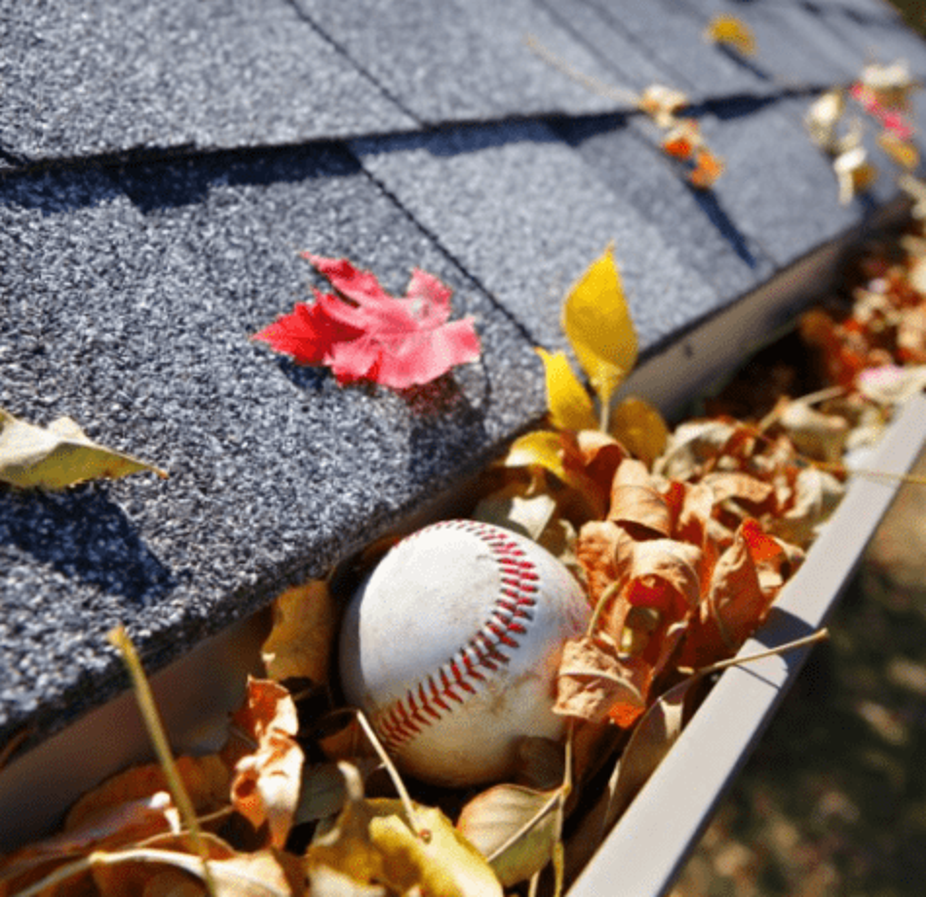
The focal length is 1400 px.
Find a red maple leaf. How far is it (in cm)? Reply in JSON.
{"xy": [375, 328], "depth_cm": 44.3}
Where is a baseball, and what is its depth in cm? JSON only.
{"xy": [461, 648], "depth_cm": 39.5}
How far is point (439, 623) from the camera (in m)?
0.397
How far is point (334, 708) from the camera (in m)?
0.420
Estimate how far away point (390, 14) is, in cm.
58.2
